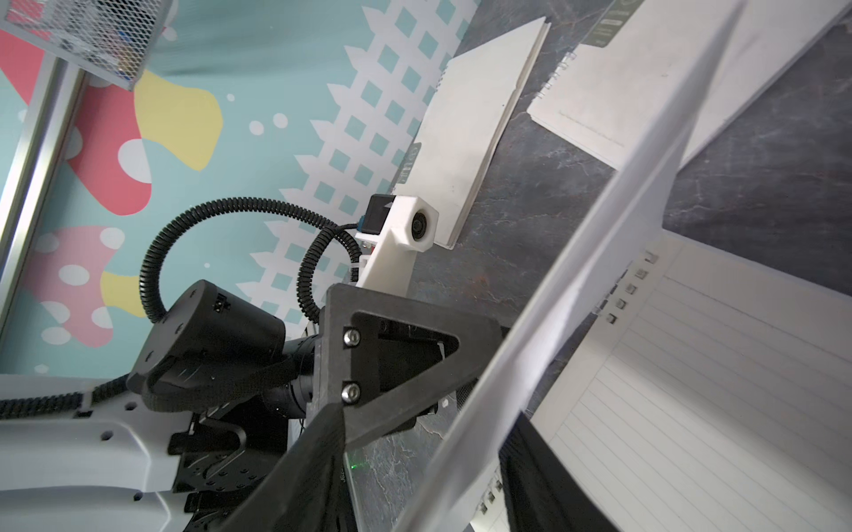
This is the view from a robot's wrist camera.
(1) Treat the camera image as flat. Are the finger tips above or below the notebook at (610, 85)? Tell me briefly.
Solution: The finger tips appear below the notebook at (610, 85) in the camera image.
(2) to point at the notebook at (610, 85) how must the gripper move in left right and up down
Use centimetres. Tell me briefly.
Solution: Shift 15.4 centimeters right and 9.7 centimeters up.
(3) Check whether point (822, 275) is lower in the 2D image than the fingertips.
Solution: No.
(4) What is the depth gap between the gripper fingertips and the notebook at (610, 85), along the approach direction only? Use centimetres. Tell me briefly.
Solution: I'd say 21.6 centimeters.
